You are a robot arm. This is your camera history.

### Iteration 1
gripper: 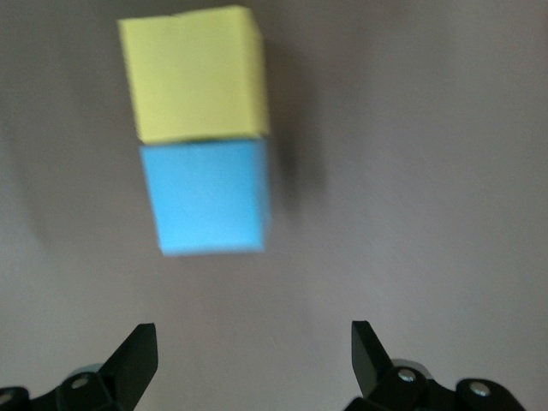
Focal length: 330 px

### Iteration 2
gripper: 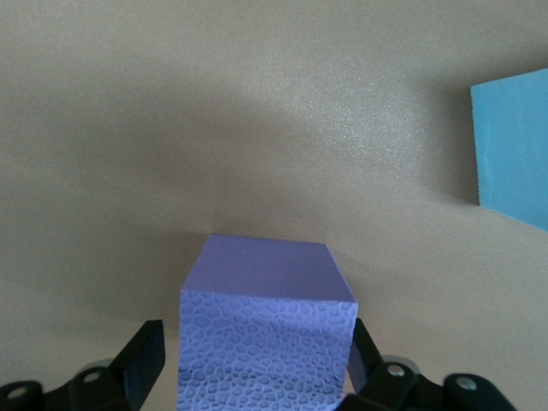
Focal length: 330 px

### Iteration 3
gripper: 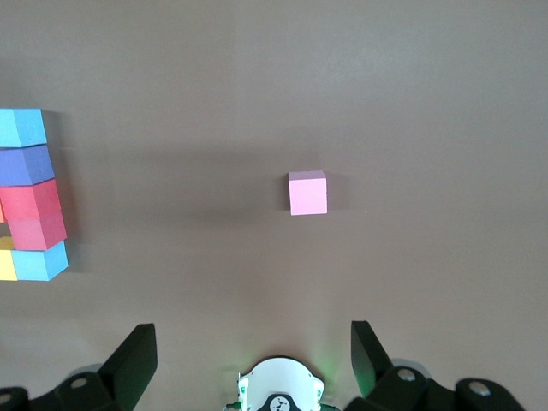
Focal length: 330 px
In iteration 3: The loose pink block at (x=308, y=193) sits 39.5 centimeters from the gripper's fingertips.
